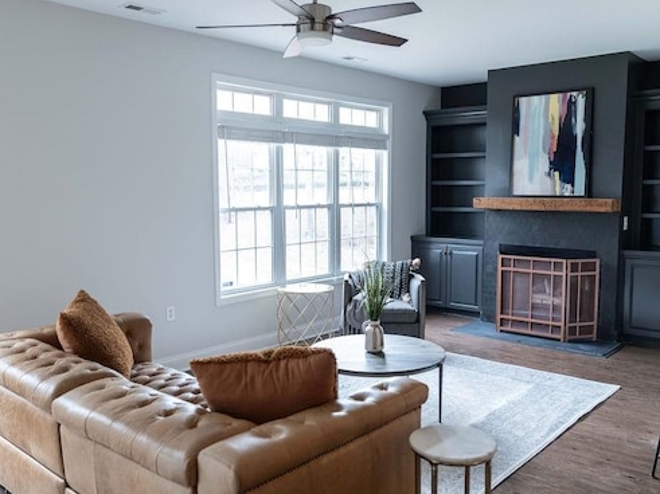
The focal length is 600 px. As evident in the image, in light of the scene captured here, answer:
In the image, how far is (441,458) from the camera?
2007mm

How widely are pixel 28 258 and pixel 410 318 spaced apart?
288 cm

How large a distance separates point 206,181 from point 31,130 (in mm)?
1383

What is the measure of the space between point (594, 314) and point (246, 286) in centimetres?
336

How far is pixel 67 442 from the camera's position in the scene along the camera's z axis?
2.31m

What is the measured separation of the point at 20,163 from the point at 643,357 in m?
5.16

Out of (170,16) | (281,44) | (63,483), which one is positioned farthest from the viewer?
(281,44)

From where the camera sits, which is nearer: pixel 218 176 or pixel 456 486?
pixel 456 486

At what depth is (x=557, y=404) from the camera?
4026mm

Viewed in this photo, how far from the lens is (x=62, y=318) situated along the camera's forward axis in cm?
295

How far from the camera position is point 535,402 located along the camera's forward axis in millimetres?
4084

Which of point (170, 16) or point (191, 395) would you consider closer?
point (191, 395)

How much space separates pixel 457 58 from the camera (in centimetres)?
568

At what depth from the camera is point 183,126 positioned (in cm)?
480

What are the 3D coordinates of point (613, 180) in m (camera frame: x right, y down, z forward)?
(2.70, -0.63, 5.54)

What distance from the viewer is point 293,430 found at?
1.87 m

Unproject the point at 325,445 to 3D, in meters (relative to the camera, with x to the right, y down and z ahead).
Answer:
(-0.01, 0.63, 1.90)

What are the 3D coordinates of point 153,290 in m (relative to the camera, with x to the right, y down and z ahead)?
(-1.36, 0.34, 4.71)

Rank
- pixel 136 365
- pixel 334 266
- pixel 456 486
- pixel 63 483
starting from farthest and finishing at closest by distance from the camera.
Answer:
pixel 334 266
pixel 136 365
pixel 456 486
pixel 63 483

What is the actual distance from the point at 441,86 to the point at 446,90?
0.09 meters

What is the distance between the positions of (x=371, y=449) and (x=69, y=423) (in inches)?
44.2

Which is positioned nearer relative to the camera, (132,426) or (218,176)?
(132,426)

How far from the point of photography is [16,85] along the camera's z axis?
154 inches
